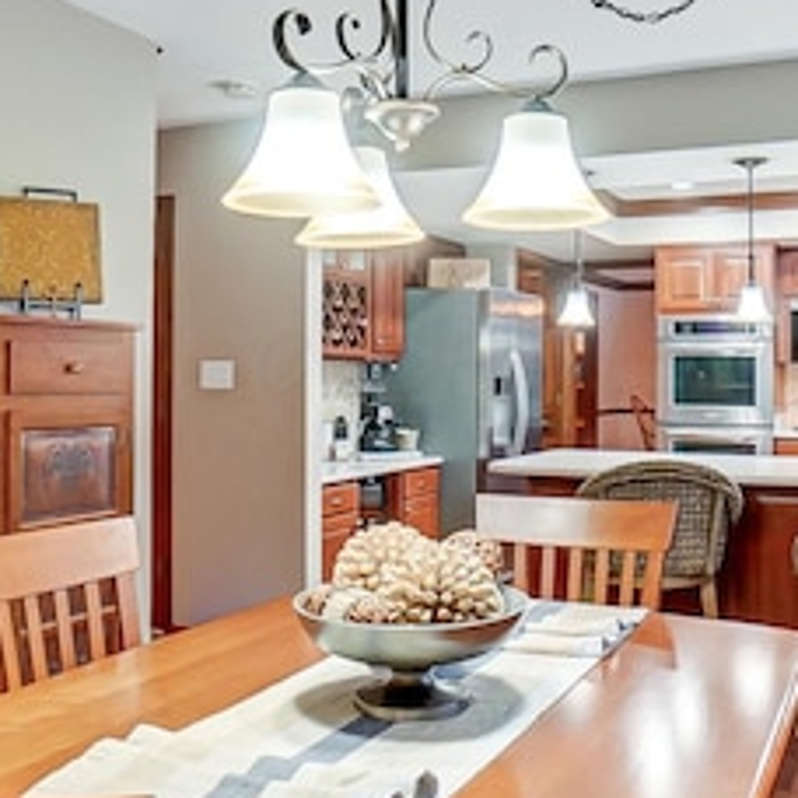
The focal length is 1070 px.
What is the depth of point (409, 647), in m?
1.466
